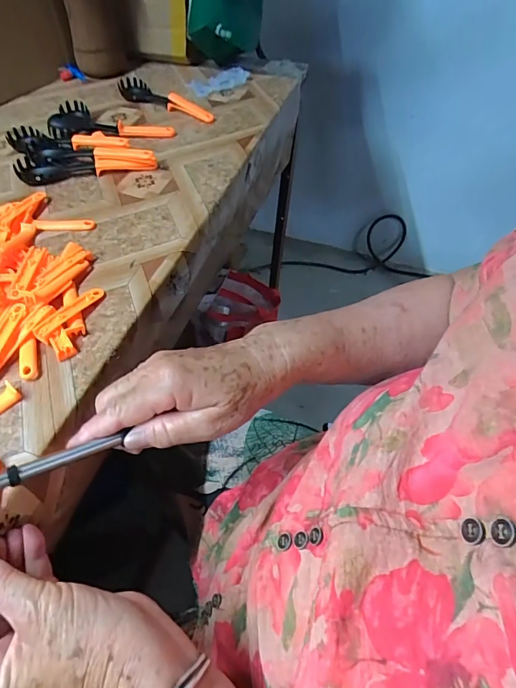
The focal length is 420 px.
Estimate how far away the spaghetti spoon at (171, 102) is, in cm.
68.7
